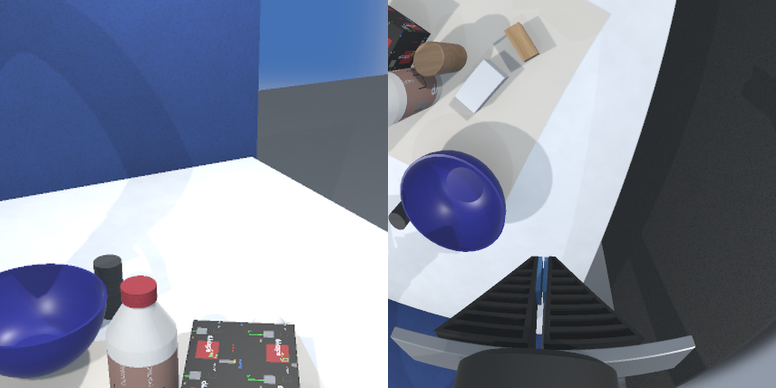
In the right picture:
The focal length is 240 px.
Q1. What's the horizontal offset of the bowl from the tool tip in this view? Report lengths in cm. No need to be exact.
A1. Left 16cm

Q2. Could you tell me the side and height adjustment to line the gripper up with the bottle? Report lengths in cm. No need to be exact.
A2. Left 15cm and up 9cm

Q3. Fingertips to the block at [481, 85], what's the distance? Report lengths in cm. No need to be exact.
A3. 23cm

Q4. What's the approach distance from the fingertips to the cylinder at [438, 58]? Report lengths in cm. No need to be exact.
A4. 15cm

Q5. Before approaching the cylinder at [438, 58], how far must I move horizontally and vertically to be lined up? Report lengths in cm. No need to be exact.
A5. Left 11cm and up 12cm

Q6. What advance is still needed to bring the fingertips level with the bottle? Report lengths in cm. No need to be exact.
A6. 11cm

